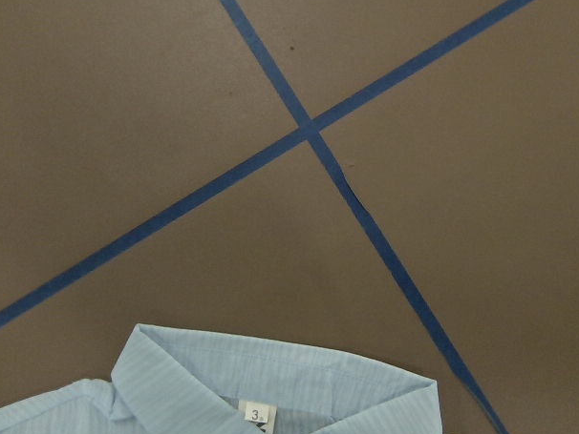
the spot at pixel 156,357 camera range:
11.7 in.
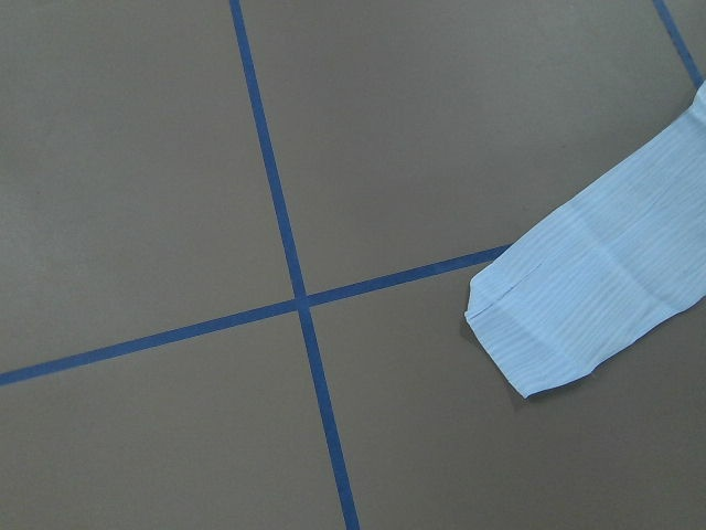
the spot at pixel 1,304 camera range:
17.1 in.
